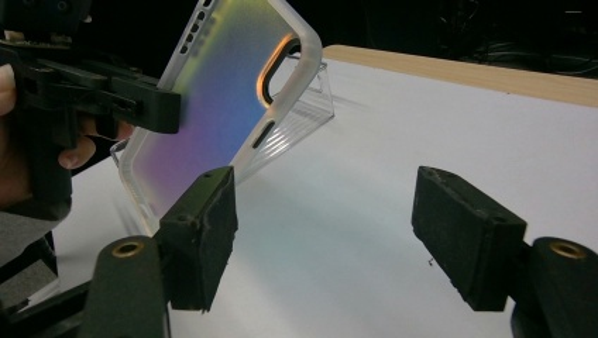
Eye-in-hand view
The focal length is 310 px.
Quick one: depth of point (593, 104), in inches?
12.9 inches from the camera.
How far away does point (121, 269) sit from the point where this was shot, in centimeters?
Roughly 5.7 centimeters from the viewpoint.
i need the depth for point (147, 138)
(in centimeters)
Maybe 19.1 centimeters.
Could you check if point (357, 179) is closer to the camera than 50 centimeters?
yes
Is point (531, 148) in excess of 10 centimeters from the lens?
yes
